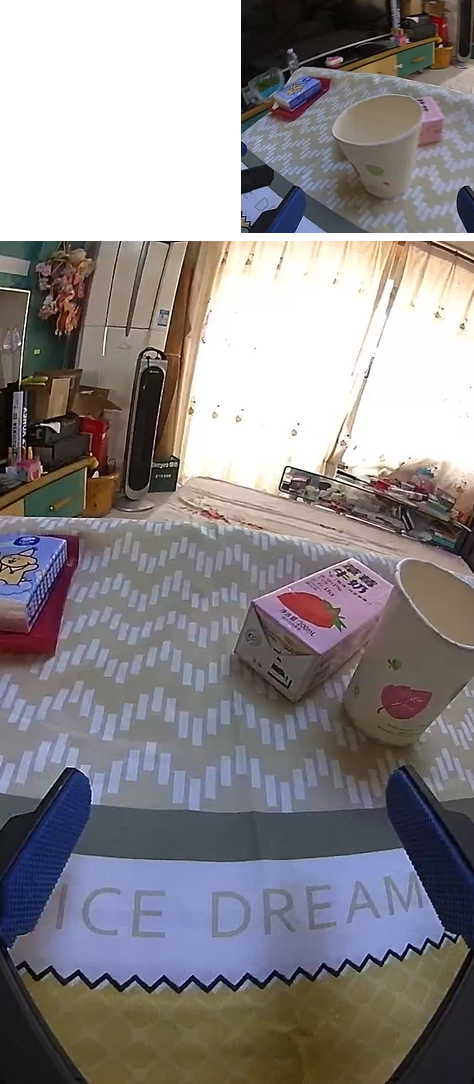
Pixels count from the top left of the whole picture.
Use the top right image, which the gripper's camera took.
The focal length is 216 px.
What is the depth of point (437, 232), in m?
0.18
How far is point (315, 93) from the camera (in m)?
0.38
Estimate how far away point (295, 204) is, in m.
0.10
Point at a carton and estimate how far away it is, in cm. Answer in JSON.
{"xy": [431, 120], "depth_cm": 24.8}
